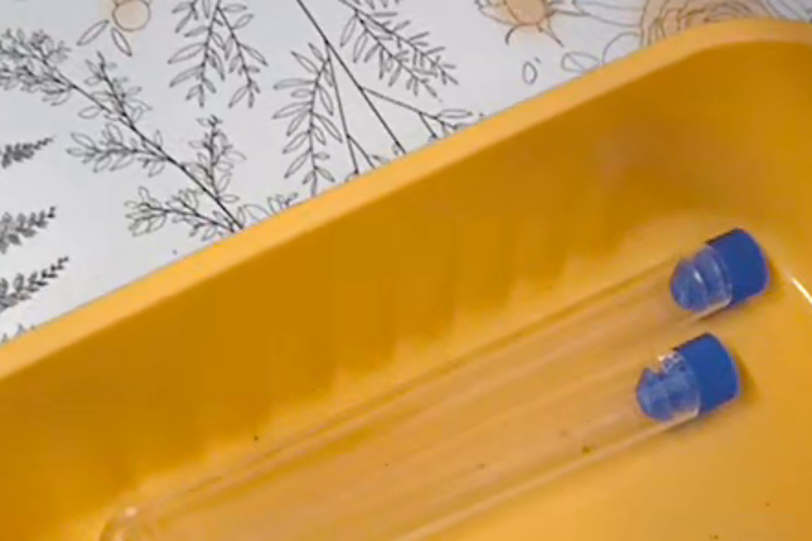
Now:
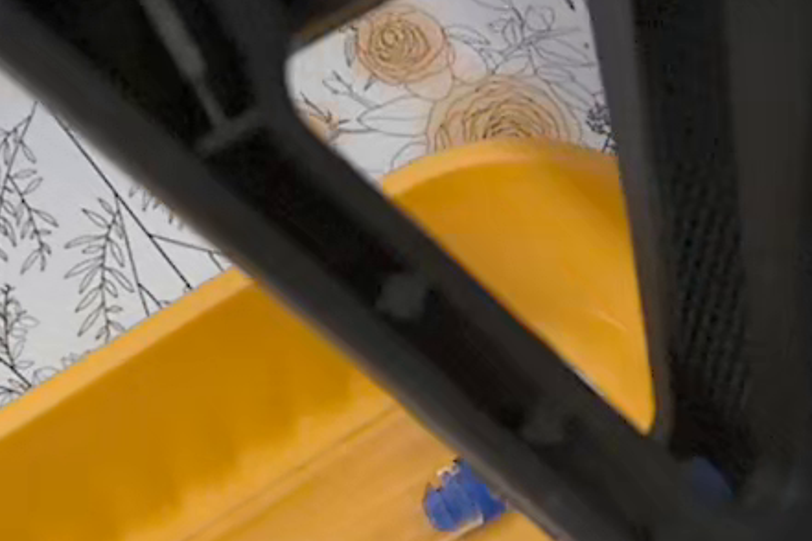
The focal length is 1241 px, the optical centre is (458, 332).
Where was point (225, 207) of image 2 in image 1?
moved
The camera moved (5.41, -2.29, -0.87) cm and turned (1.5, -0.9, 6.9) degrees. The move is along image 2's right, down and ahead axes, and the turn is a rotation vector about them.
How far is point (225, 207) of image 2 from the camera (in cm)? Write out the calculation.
In image 1: it moved, so can't triangulate
Estimated depth ≈ 7.1 cm
